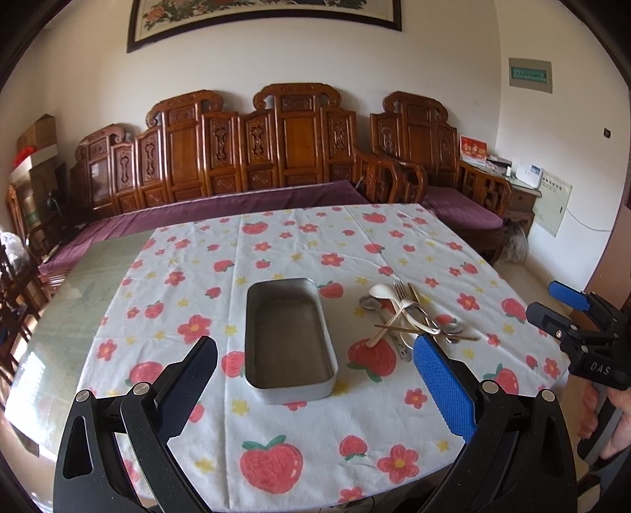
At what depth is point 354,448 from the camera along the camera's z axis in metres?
0.24

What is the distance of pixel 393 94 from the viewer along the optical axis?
3.970ft

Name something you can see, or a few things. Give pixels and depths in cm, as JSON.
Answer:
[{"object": "metal tray", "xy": [288, 336], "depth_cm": 39.7}]

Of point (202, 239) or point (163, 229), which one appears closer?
point (202, 239)

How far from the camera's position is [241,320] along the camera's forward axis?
1.394 feet

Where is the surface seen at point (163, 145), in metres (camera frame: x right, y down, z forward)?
(-0.923, -0.753, 1.131)

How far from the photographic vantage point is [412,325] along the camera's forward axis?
0.41 m

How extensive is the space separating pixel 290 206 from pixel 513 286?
4.960 feet

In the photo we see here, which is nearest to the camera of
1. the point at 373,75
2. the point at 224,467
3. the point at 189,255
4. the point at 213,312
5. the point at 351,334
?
the point at 224,467

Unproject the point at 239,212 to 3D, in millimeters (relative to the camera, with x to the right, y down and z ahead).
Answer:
(-352, -264, 1083)

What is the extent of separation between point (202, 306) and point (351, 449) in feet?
1.22

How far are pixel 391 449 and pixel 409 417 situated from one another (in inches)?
2.22

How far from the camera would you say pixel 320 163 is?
1.35 meters

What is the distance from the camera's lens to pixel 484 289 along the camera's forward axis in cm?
48.5

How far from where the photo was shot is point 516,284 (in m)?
1.25

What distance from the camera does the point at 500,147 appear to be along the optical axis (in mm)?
1465

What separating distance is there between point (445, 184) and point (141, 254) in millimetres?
1811

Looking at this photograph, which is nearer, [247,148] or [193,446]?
[193,446]
